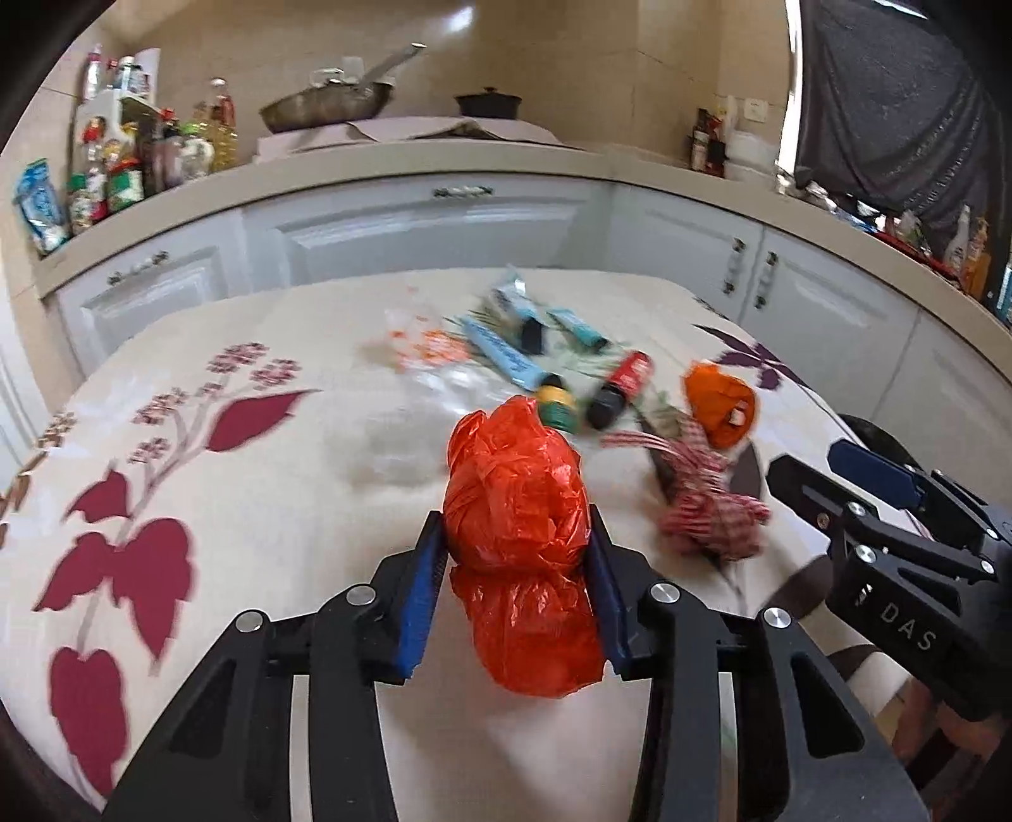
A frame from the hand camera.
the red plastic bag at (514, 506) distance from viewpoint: 4 inches
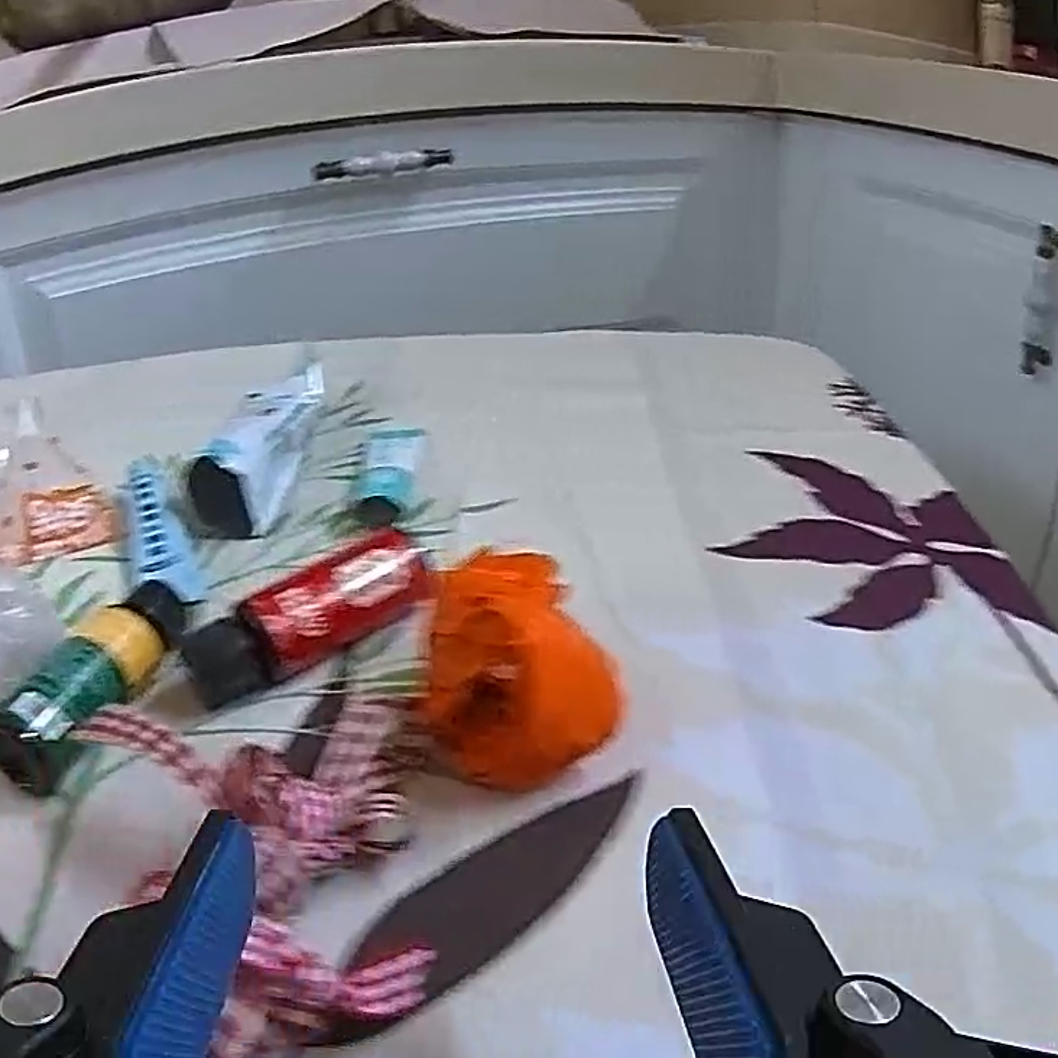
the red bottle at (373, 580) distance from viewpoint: 9 inches
